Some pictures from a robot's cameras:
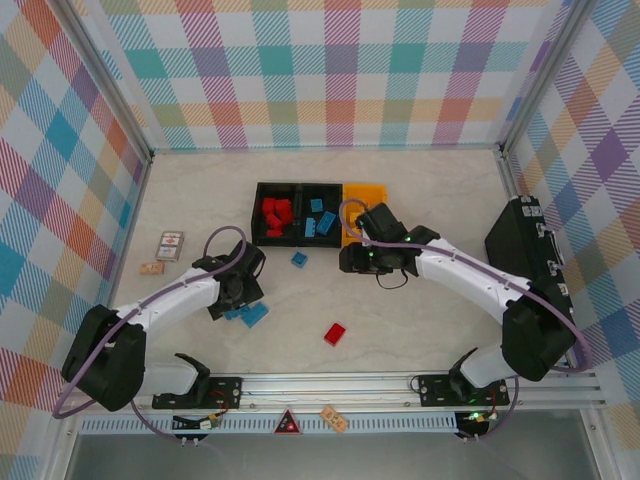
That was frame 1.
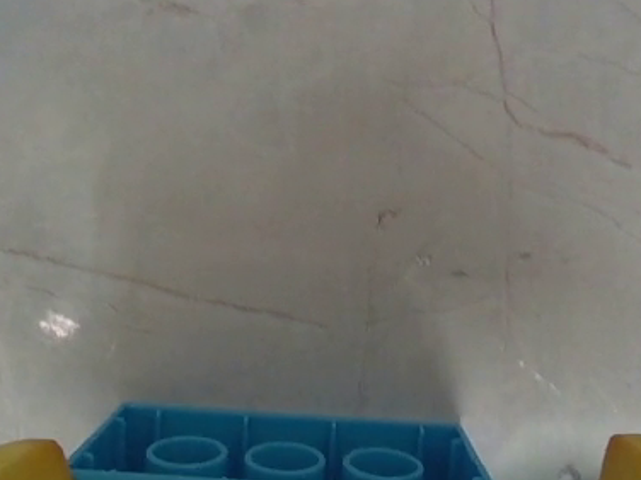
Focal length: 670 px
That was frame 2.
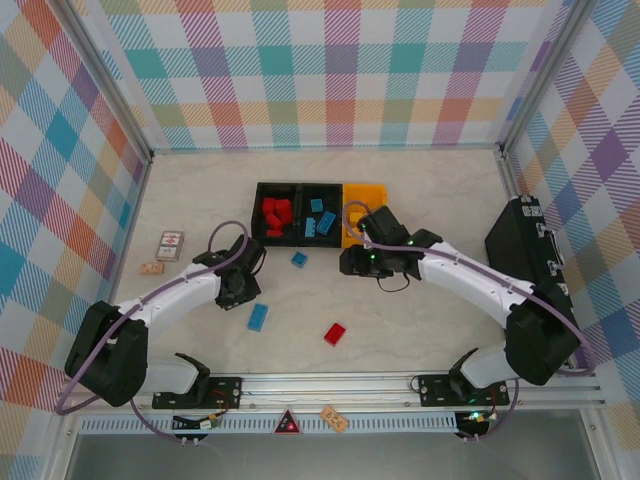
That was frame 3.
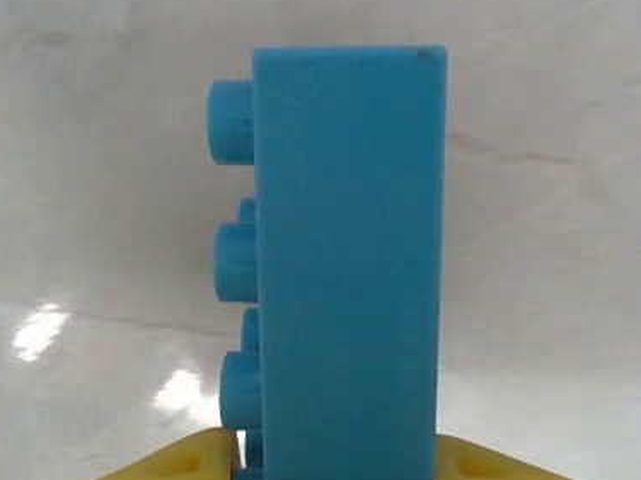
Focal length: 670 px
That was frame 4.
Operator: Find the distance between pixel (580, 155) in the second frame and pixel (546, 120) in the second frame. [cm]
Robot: 0.9
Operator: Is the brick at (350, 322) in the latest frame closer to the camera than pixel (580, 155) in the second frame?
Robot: Yes.
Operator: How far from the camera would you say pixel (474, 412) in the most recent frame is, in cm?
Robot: 13.0
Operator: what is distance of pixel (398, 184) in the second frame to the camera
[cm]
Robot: 11.7
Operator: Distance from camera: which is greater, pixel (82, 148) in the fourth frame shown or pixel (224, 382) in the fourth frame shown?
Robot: pixel (82, 148) in the fourth frame shown
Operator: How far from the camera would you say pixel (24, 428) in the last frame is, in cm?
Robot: 12.9
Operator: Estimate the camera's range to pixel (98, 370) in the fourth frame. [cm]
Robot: 12.7
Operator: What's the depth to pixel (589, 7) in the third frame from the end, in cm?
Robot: 11.0
